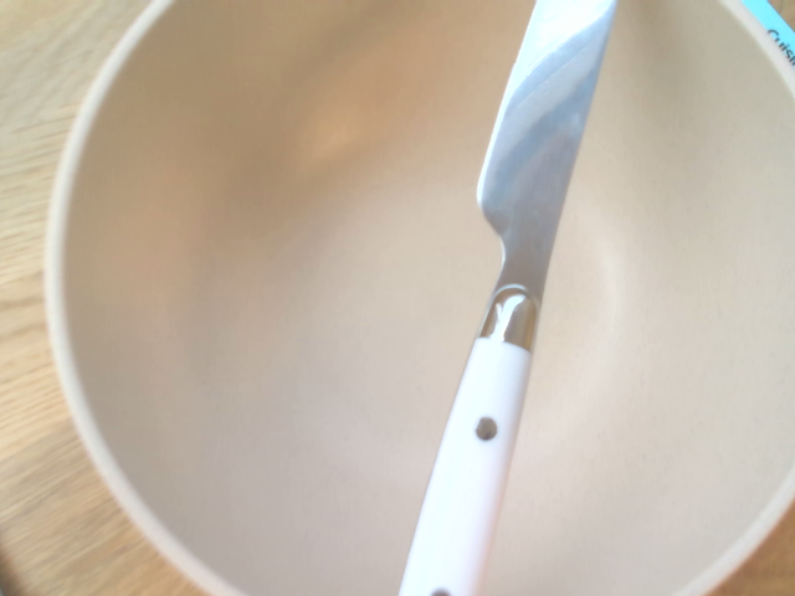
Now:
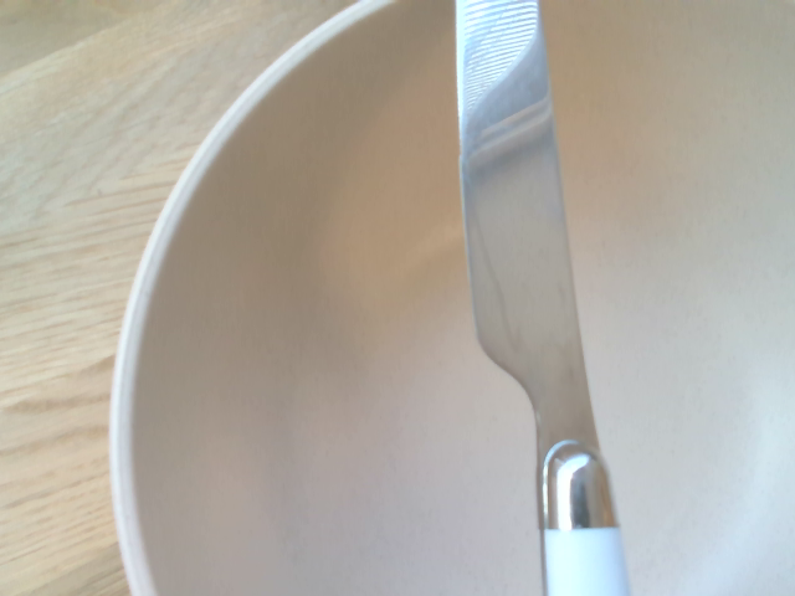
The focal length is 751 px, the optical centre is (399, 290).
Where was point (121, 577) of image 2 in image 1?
[76, 447]
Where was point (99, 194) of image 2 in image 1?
[41, 122]
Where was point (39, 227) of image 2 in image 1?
out of view
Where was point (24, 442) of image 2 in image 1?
out of view
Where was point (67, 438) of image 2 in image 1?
[24, 333]
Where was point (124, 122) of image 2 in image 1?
[60, 57]
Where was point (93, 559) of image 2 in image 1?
[52, 432]
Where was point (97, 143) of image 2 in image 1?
[37, 77]
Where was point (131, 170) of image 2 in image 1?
[67, 100]
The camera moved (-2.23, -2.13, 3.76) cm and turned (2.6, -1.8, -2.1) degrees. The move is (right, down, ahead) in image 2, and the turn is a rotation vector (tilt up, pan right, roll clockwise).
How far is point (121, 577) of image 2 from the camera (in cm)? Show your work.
Same point in image 1: (76, 447)
Lens distortion: small
Without the rotation = (76, 447) rotated by (-2.6, 1.8, 2.1) degrees = (94, 469)
Parallax in y = 469 - 577 = -108 px
Pixels from centre = 469 - 290 = 179 px
Depth = (focal length · move down - pixels from centre · move ahead) / parallax = (751 · (-2.13) - 179 · 3.76) / (-108) = (-1599.63 - 673.04) / (-108) = -2272.67 / (-108) = 21.0 cm
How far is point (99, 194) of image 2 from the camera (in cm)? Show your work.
Same point in image 1: (41, 122)
Lens distortion: small
Without the rotation = (41, 122) rotated by (-2.6, 1.8, 2.1) degrees = (78, 147)
Parallax in y = 147 - 194 = -47 px
Pixels from centre = 147 - 290 = -143 px
Depth = (focal length · move down - pixels from centre · move ahead) / parallax = (751 · (-2.13) - (-143) · 3.76) / (-47) = (-1599.63 - (-537.68)) / (-47) = -1061.95 / (-47) = 22.6 cm
